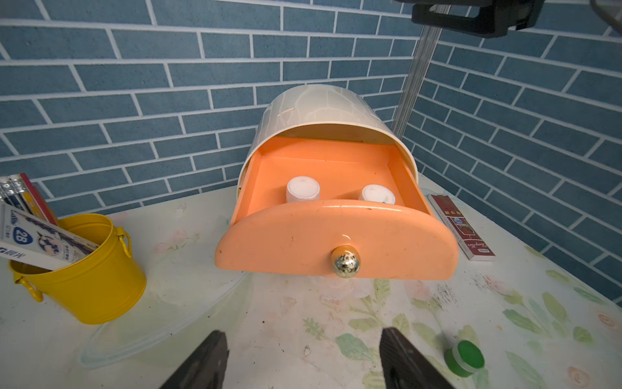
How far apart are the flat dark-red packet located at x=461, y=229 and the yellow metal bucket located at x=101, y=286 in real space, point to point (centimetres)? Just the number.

66.1

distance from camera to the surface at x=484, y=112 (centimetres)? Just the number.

55.4

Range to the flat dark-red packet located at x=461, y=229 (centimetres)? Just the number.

49.9

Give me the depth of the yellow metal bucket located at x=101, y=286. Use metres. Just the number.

0.279

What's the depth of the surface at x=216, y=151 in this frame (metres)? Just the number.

0.509

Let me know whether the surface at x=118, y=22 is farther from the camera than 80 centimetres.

No.

